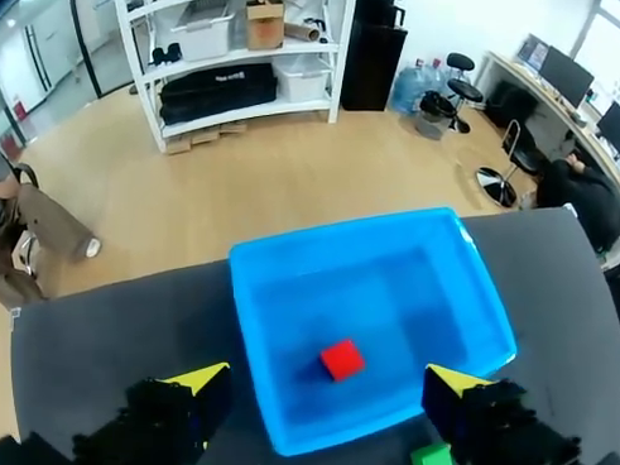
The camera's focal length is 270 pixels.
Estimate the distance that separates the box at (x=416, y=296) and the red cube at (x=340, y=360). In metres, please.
0.120 metres
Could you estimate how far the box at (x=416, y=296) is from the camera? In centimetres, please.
28.2 centimetres
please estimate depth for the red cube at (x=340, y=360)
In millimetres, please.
215 millimetres
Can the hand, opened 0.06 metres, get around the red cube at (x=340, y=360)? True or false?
true
